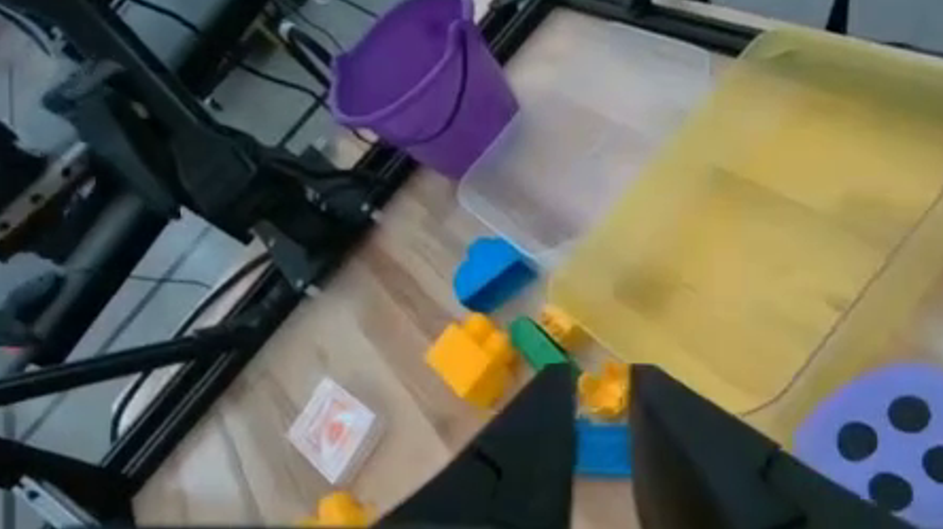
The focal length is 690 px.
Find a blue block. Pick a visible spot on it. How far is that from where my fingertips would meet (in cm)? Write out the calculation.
Where the fingertips would meet: pixel (606, 392), depth: about 10.9 cm
Blue block: pixel (491, 277), depth: about 57.0 cm
Ahead = object depth - fingertip depth = 57.0 - 10.9 = 46.1 cm
Right of the fingertips: about -5.0 cm
Down from the fingertips: about -1.6 cm
Distance = sqrt(ahead^2 + right^2 + down^2) = sqrt(46.1^2 + (-5.0)^2 + (-1.6)^2) = 46.4 cm
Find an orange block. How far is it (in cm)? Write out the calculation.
Position in the image: (474, 355)
Edge pixels: (453, 387), (500, 330)
Size in the image = sqrt((500 - 453)^2 + (387 - 330)^2) = 74 px
Actual size: about 5.7 cm
Distance = focal length * actual size / size in the image = 690 * 5.7 / 74 = 53.1 cm
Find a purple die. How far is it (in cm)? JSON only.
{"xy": [903, 438], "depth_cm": 30.1}
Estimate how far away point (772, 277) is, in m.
0.467
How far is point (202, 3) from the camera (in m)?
1.041
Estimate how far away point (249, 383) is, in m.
0.740
